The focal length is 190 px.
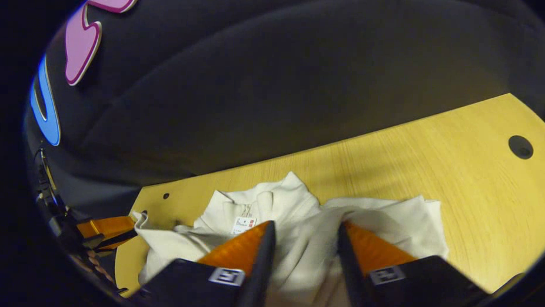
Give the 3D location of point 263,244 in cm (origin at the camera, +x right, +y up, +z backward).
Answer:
(-0.8, -6.7, -11.1)

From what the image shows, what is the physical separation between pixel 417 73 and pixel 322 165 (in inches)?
8.07

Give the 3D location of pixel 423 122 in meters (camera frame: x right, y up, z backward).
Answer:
(0.245, 0.054, -0.232)

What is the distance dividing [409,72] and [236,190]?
33.6 centimetres

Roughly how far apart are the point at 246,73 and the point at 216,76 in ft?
0.109

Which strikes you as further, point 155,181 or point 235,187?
point 155,181

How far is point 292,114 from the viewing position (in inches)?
9.16

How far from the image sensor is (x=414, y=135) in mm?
229

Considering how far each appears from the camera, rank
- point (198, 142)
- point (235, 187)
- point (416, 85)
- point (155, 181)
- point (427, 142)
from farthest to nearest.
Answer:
point (155, 181) > point (235, 187) > point (198, 142) > point (427, 142) > point (416, 85)

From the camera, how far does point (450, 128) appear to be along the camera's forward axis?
0.195 metres

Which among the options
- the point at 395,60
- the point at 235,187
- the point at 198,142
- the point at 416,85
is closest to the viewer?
the point at 395,60

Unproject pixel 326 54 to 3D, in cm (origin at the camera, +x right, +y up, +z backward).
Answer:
(4.9, 10.9, -15.5)

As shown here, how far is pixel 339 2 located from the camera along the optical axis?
0.103 meters

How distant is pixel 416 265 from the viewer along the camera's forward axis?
0.168 ft

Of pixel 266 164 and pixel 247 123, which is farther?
pixel 266 164

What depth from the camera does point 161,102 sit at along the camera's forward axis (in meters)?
0.201

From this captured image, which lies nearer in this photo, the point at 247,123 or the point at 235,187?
the point at 247,123

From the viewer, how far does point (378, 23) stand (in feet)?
0.380

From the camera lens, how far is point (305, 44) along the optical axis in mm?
146

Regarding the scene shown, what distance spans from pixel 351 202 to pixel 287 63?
19.6cm

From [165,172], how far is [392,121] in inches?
18.62

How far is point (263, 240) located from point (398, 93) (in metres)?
0.239

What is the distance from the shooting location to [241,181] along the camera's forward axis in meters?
0.341
